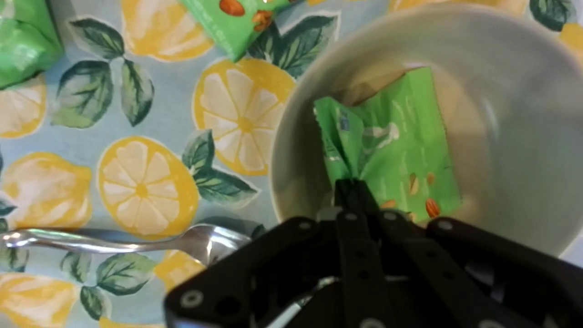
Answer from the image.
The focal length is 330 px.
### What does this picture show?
A black gripper is over a pale bowl holding a green packet, on a lemon-patterned cloth with a metal utensil and more green packets nearby.

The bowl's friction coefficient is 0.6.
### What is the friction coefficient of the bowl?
The bowl's friction coefficient is 0.6.

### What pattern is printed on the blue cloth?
It is printed with yellow lemons and green leaves.

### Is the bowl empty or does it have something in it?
The bowl has something in it.

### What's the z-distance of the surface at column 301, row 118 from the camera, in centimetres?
roughly 17.2 cm

